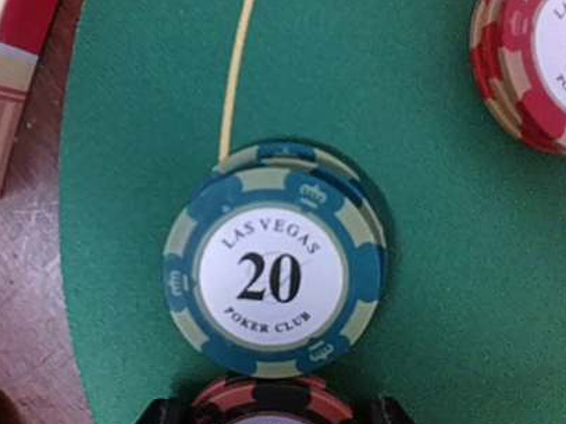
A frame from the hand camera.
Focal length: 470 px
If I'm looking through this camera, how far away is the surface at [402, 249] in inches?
approx. 3.6 in
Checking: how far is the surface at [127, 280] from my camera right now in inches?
approx. 3.7 in
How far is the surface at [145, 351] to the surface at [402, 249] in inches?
approx. 2.3 in
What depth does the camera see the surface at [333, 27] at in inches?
approx. 3.5 in
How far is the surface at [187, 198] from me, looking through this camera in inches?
approx. 3.6 in
